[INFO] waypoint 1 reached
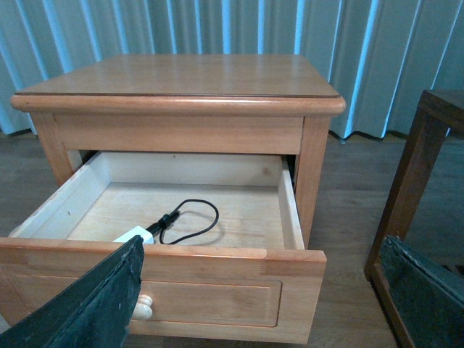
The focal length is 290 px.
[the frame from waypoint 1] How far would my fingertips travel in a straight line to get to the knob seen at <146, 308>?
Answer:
10 inches
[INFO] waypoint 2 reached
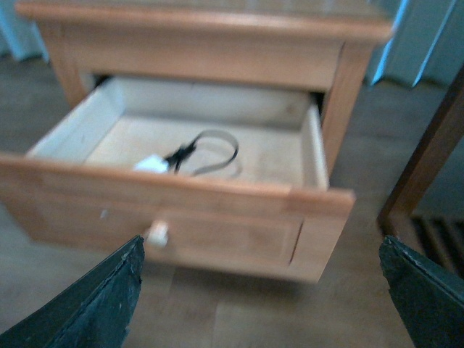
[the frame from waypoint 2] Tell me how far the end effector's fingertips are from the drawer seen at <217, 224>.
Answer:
8 inches
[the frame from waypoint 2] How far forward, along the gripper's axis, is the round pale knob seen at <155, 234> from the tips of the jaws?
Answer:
6 inches
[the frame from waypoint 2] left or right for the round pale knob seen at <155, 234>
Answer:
left
